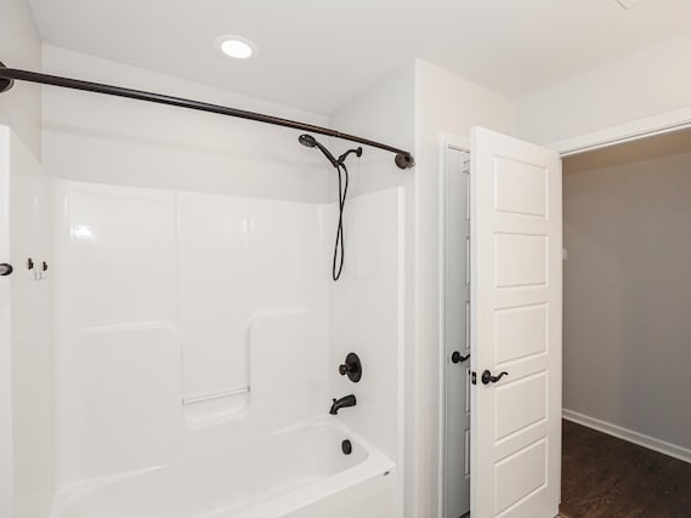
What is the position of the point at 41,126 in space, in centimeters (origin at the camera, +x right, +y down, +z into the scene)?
(-136, -60, 160)

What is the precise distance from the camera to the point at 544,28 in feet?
4.89

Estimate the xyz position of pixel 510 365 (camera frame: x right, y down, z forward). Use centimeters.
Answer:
(82, 53, 169)

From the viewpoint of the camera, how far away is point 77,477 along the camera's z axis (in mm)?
1613

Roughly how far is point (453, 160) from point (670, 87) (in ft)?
3.25

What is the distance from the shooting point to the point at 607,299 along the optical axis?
3.04 meters

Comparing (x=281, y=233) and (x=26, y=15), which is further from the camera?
(x=281, y=233)

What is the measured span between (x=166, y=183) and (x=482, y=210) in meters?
1.62

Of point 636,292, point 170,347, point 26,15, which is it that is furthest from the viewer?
point 636,292

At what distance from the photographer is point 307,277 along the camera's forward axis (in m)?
2.26

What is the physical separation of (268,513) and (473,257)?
1340mm

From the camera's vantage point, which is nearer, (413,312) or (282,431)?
(413,312)

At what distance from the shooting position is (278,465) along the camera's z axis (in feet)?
6.80

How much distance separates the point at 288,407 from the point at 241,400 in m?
0.30

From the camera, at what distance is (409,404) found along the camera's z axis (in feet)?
5.74

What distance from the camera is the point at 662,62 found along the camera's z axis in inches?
61.6

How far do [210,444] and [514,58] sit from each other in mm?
2582

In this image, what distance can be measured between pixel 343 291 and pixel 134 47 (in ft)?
5.38

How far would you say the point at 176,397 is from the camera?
1817 millimetres

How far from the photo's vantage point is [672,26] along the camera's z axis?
4.75 feet

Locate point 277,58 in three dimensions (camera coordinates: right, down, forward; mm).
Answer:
(-337, -999, 1738)

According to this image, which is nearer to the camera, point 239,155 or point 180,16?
point 180,16

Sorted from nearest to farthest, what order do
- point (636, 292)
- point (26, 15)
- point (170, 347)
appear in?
point (26, 15), point (170, 347), point (636, 292)
